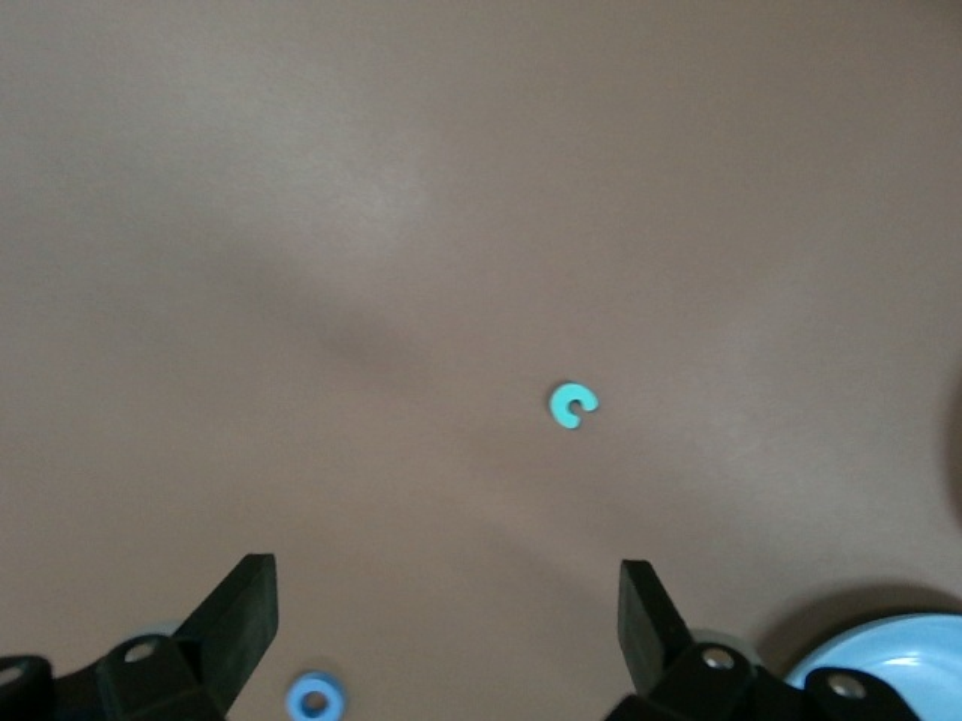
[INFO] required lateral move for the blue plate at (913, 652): right
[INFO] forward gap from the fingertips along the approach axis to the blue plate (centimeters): 16.9
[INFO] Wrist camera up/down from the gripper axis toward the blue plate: down
